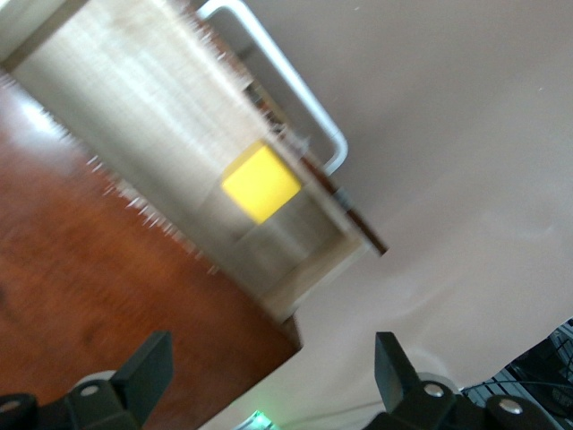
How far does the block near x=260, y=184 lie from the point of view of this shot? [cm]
30.2 cm
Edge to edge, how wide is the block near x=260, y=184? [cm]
5.5 cm
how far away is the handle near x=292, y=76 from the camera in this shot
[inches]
16.7 in
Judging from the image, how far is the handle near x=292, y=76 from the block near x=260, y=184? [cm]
19.2 cm
